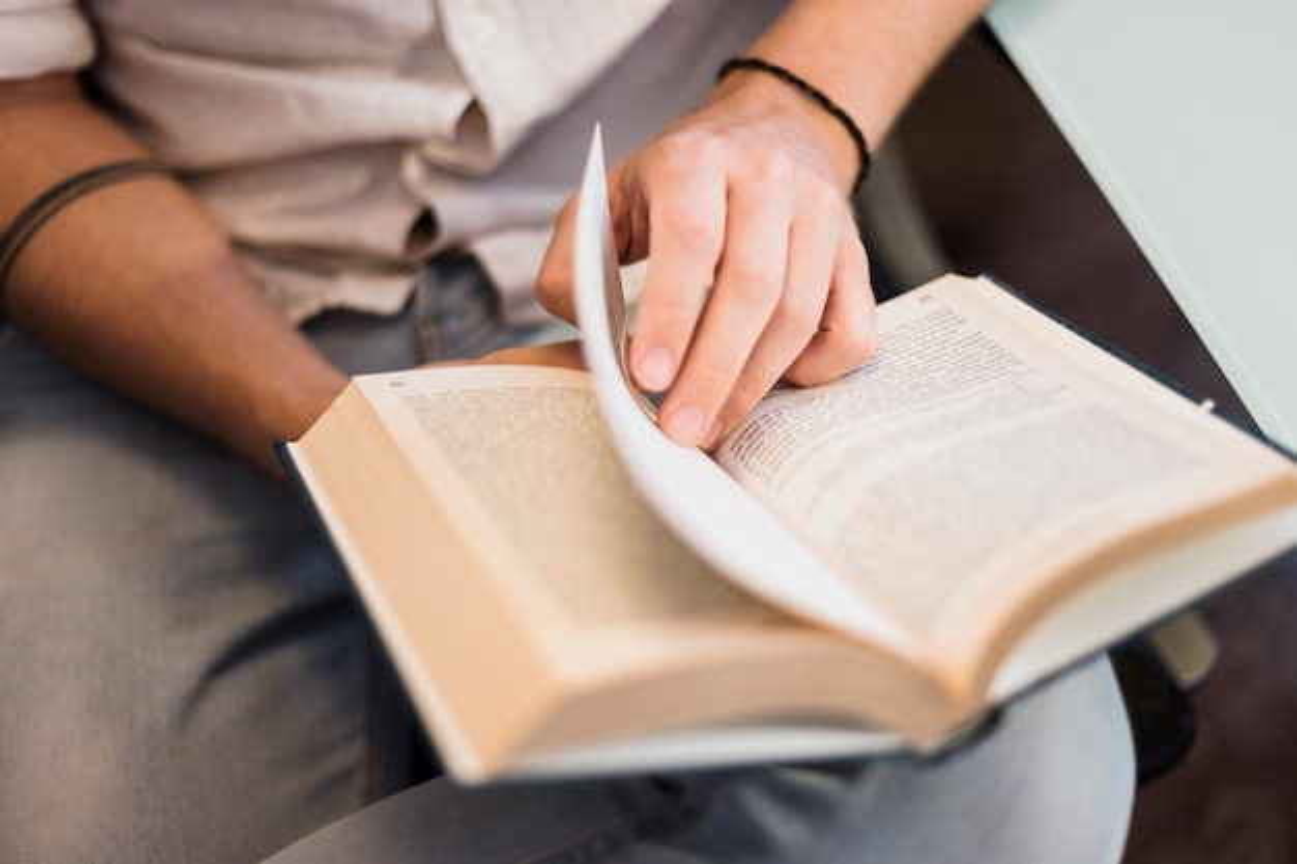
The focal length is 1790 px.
Find the depth of the black cord bracelet @ [813, 98]. Use millimeters. A rough figure will do. Return JSON. Answer: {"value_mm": 625}
Find which of the spot at pixel [276, 647] and the spot at pixel [757, 216] lies farther from the camera. Return JSON. Answer: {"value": "spot at pixel [276, 647]"}
Using depth, how far is the spot at pixel [1211, 123] from the spot at pixel [757, 216] (millimeters)? A rough figure will do. Return JSON. Answer: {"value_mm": 182}
Find the distance between the spot at pixel [1157, 135] and the camera. Use millimeters. A rough figure will do. Return JSON. Answer: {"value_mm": 596}
I'm checking: the spot at pixel [1211, 123] further than 500 millimetres from the camera? Return JSON. Answer: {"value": true}
